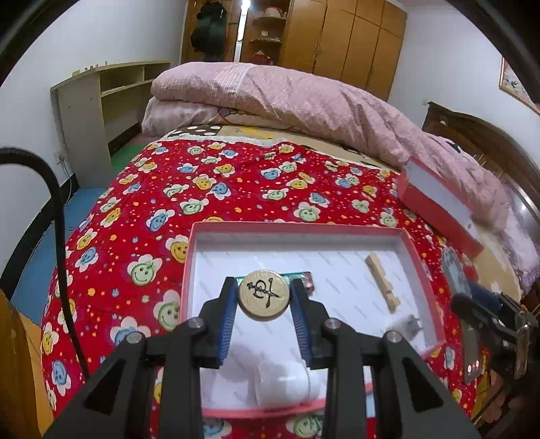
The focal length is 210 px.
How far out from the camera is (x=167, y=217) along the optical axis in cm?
23.7

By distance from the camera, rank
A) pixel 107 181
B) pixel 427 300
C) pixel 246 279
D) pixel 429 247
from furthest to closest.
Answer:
pixel 107 181
pixel 429 247
pixel 427 300
pixel 246 279

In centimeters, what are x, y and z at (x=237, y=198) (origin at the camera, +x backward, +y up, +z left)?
(-29.8, 4.8, 3.4)

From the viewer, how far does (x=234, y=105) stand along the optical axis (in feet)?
1.792

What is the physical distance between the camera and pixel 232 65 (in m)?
0.591

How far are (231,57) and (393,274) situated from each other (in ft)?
10.116

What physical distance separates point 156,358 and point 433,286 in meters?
0.352

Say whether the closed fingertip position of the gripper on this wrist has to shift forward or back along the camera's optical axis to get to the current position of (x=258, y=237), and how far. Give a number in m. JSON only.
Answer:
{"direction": "forward", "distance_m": 0.090}

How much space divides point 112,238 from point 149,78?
178.6 cm

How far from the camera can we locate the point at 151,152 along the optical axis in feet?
1.266

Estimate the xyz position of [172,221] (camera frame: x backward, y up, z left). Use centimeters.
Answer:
(-23.3, 1.1, 10.6)

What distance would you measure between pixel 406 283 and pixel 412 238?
119mm

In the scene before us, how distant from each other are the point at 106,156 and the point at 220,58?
221.9cm

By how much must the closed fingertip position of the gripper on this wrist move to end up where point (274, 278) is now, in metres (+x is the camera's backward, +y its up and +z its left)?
(0.013, 0.008, -0.008)

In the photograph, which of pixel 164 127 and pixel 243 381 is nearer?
pixel 243 381

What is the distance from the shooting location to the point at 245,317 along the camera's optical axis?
0.583ft

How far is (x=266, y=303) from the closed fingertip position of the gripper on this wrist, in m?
0.021

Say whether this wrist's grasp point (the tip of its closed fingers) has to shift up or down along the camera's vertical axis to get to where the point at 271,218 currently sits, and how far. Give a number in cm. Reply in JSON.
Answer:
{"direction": "up", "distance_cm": 5.2}

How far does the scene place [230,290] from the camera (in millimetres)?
106

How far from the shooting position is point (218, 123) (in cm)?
57.6

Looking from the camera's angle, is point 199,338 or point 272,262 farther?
point 272,262

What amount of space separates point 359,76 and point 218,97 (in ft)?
8.601

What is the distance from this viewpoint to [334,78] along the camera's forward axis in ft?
6.640

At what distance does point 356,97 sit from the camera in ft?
1.896

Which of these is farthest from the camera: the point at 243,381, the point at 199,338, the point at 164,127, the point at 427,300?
the point at 164,127

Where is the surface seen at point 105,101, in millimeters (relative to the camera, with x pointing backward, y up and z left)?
(-935, 926, 1114)

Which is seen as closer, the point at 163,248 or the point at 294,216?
the point at 163,248
